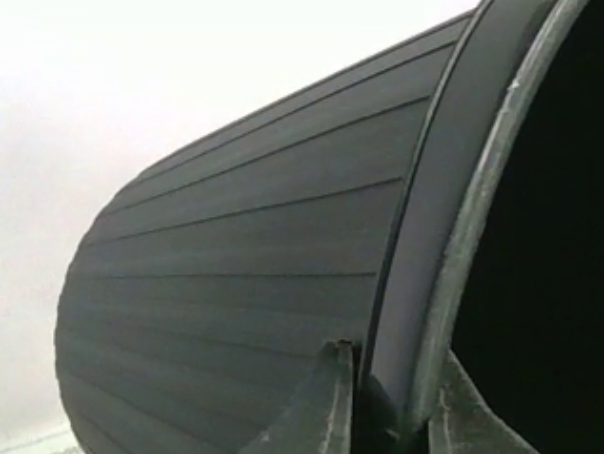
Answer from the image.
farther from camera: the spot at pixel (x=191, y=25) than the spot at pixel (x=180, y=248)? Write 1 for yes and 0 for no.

1

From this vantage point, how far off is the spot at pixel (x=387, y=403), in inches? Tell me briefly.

Roughly 4.2 inches.

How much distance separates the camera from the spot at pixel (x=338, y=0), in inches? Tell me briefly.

Looks like 28.0 inches.

